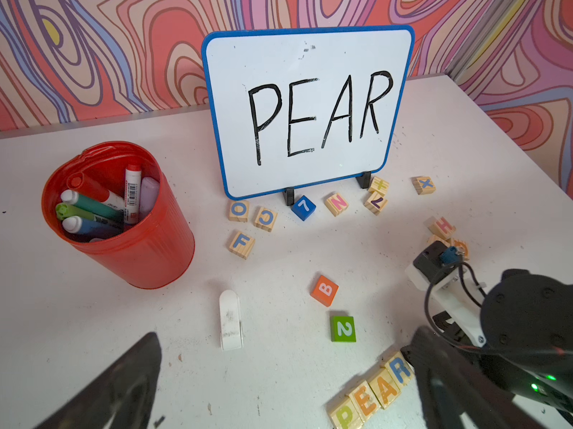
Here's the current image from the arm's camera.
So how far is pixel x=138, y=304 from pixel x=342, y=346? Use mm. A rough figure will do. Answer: 277
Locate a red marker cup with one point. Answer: x=140, y=256
